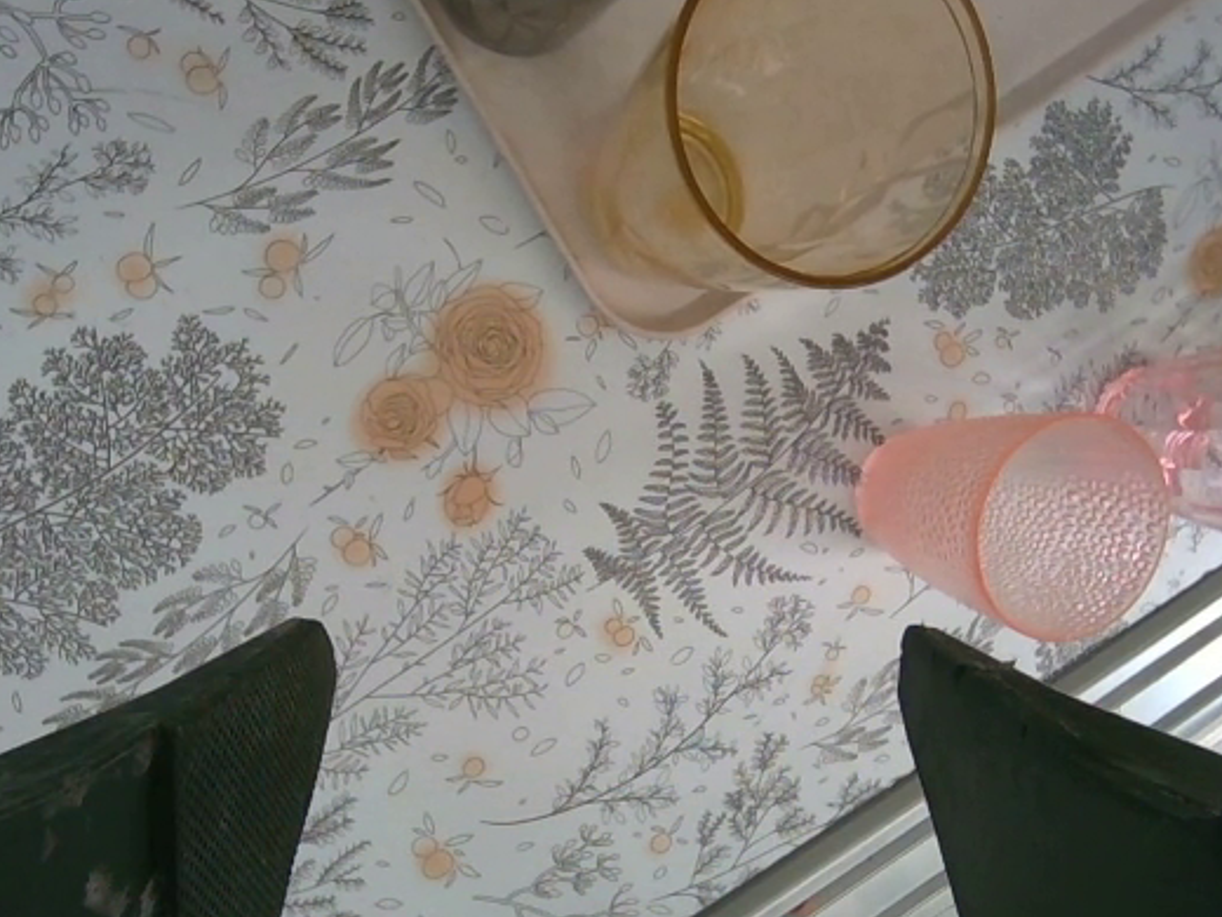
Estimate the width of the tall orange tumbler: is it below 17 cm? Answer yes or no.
yes

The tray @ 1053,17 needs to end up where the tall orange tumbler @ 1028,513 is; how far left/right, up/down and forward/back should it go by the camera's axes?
4.3 cm left / 20.4 cm down / 6.8 cm back

